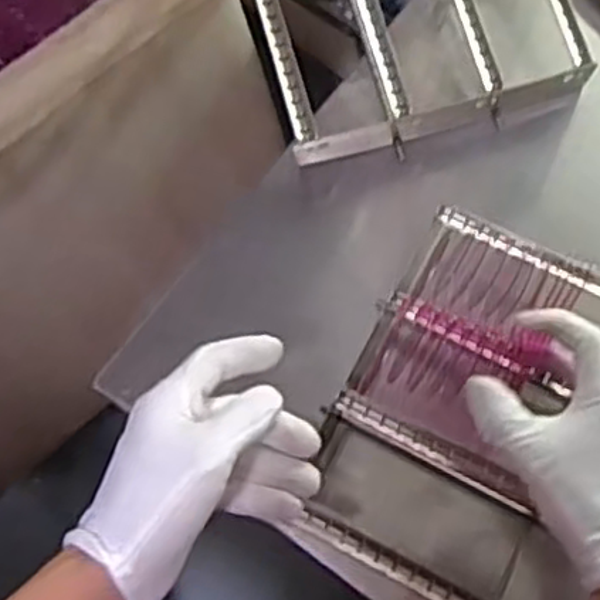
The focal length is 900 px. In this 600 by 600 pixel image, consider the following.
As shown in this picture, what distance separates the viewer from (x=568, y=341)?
0.52 m

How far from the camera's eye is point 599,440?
0.49 meters

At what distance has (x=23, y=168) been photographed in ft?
2.77

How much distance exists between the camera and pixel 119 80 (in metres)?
0.85

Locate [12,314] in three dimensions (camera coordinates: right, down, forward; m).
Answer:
(-0.297, 0.010, 1.017)

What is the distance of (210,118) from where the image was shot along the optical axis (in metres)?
0.99

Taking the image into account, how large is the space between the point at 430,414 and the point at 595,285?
146 mm

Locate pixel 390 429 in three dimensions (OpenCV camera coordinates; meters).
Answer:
(0.062, 0.085, 0.618)

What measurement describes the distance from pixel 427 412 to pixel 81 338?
2.037ft

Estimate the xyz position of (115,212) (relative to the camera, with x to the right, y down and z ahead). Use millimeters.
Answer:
(-196, -98, 1013)

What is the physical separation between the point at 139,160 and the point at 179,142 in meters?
0.05

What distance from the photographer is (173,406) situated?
1.635 feet

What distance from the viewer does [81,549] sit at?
18.19 inches

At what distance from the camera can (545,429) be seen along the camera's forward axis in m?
0.49

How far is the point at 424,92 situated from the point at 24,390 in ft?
2.19

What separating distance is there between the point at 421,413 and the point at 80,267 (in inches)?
21.50

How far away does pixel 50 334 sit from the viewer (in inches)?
42.89

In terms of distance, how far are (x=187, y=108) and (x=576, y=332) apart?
561 millimetres
